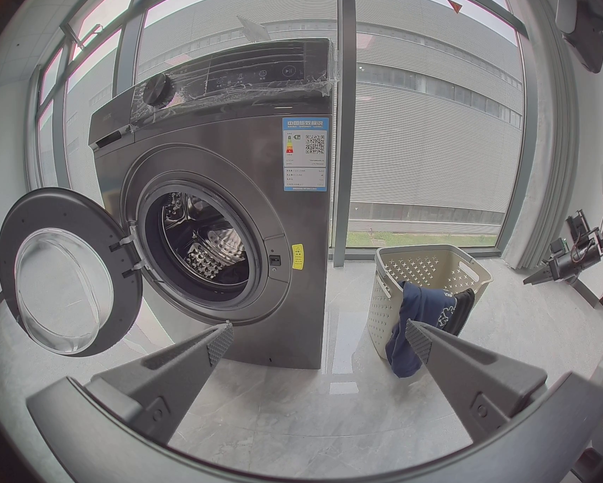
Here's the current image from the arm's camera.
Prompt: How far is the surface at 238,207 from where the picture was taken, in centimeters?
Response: ~31.2cm

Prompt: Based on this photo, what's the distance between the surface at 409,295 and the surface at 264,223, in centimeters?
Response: ~36.5cm

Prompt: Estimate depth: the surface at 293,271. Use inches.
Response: ~13.8in

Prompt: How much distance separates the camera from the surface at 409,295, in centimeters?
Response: ~38.4cm

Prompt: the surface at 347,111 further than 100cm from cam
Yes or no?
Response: no

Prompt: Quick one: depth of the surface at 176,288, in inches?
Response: ~17.3in

